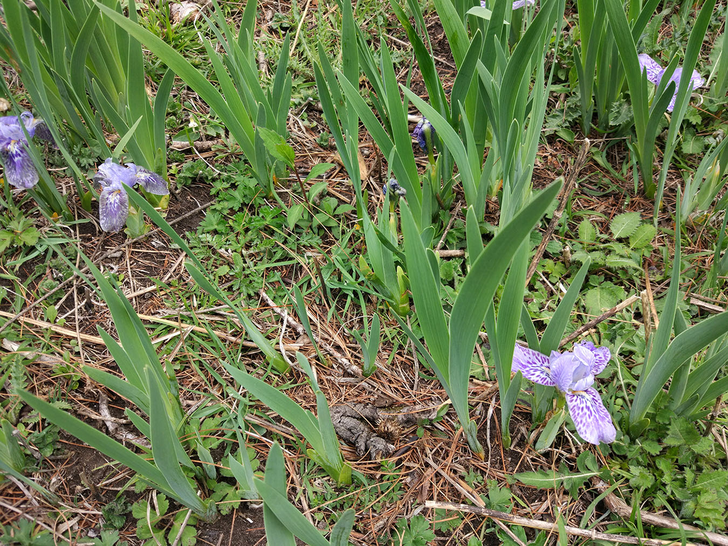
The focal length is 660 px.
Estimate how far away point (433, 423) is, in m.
0.62
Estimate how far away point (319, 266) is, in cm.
72.1
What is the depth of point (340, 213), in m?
0.76
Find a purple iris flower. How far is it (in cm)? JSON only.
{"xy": [573, 384], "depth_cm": 53.8}
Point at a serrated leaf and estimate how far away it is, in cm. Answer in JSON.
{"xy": [603, 298], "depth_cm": 68.4}
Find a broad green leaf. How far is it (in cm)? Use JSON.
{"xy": [486, 290], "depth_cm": 45.9}
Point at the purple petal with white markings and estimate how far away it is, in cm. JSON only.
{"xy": [590, 416], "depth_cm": 53.4}
